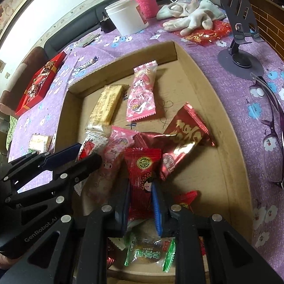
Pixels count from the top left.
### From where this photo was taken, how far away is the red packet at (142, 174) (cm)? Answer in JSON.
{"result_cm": 11.4}

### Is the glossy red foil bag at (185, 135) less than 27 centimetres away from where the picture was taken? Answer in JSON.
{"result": true}

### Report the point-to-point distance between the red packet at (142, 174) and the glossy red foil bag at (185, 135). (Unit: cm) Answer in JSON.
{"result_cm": 5.2}

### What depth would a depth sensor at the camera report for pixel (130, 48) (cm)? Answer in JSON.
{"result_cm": 24.1}

